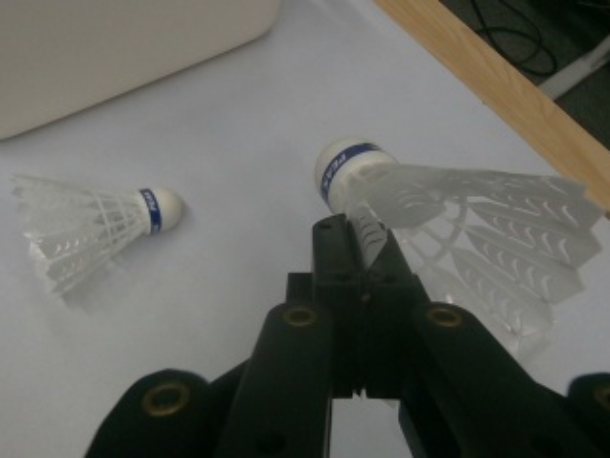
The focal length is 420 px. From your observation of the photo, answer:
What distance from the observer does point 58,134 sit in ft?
0.86

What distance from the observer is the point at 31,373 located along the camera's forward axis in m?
0.21

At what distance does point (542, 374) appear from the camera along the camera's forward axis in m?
0.27

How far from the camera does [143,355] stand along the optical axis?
22.0cm

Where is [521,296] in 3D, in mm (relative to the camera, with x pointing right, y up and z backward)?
(68, -21, -130)

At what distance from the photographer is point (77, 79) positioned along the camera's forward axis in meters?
0.24

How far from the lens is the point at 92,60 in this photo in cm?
23.5

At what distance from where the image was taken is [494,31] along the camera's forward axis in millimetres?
1440

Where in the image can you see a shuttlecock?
(464,229)

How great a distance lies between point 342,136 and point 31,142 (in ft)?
0.67

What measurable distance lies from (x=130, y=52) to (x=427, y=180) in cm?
20.7

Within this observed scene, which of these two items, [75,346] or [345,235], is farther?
[75,346]

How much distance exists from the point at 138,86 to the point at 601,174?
40.0 centimetres

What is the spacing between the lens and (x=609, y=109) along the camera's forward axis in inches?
54.31

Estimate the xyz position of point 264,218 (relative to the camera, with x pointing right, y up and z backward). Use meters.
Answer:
(-0.026, 0.007, -0.268)

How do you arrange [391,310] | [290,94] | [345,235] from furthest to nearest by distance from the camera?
[290,94], [345,235], [391,310]

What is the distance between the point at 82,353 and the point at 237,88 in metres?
0.20

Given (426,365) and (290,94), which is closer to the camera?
(426,365)
